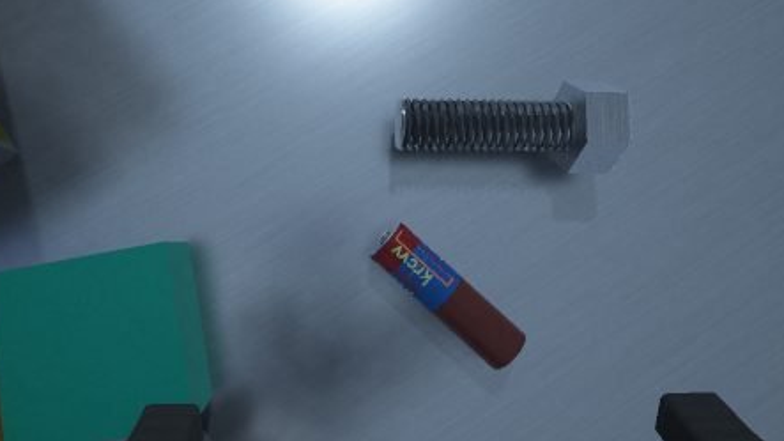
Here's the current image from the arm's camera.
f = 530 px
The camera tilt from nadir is 8°.
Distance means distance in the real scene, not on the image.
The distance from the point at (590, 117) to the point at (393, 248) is 6.6 centimeters.
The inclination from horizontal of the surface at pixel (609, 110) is 0°.
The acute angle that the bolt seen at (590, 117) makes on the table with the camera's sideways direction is 0°.
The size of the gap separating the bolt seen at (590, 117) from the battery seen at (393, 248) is 2.2 centimeters.
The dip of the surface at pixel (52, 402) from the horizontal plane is 0°.
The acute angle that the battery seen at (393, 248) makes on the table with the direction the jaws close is 44°.
